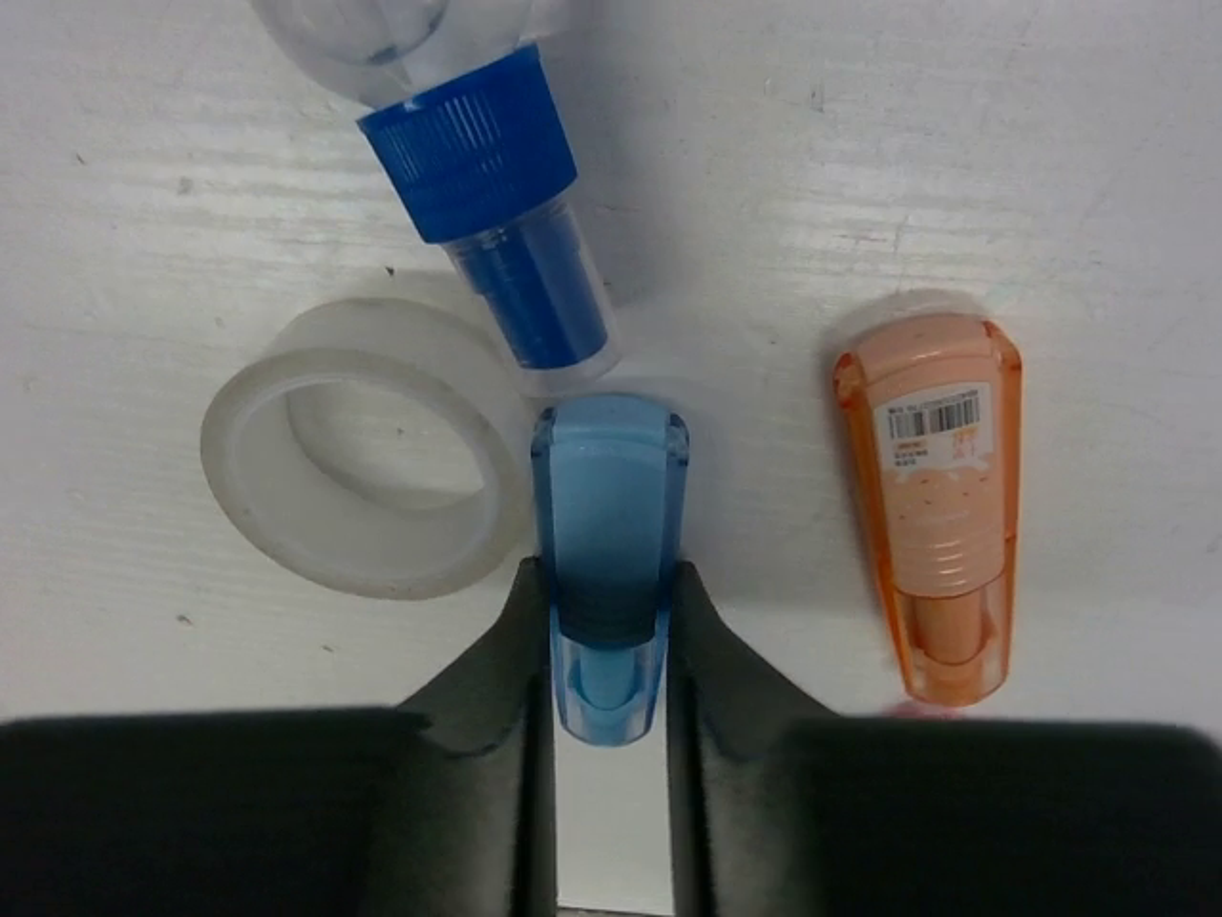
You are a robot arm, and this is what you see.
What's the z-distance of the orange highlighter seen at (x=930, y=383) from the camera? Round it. 11 centimetres
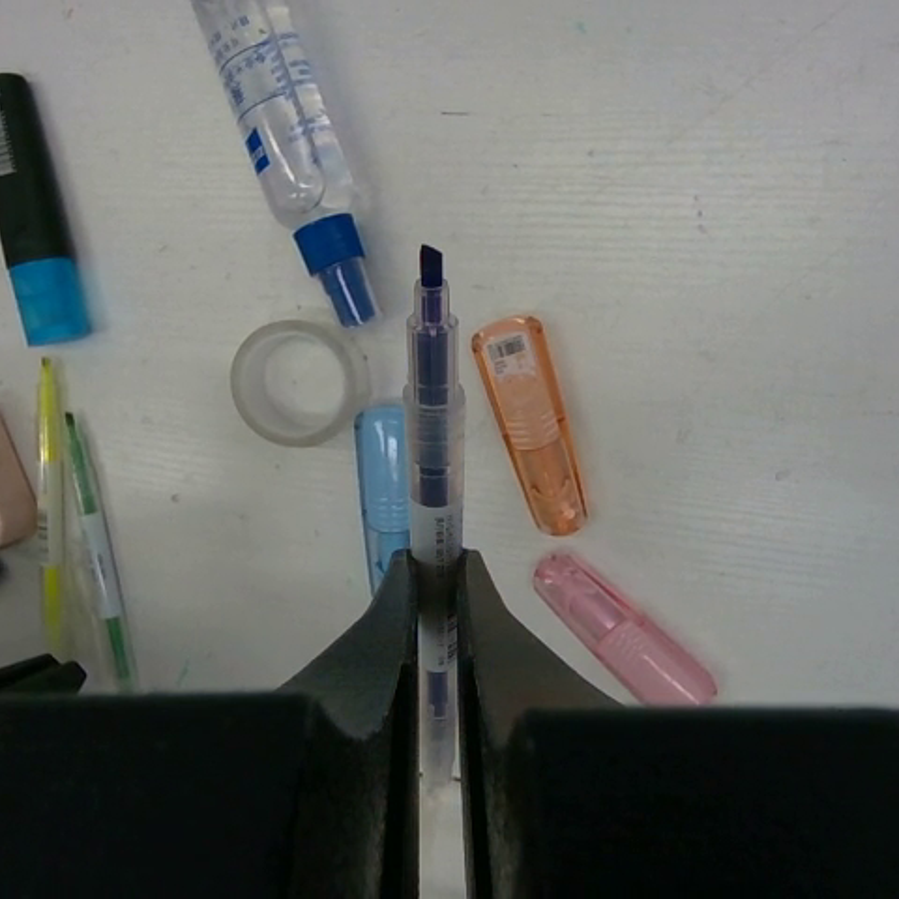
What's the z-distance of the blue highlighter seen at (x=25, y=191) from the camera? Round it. 29 centimetres
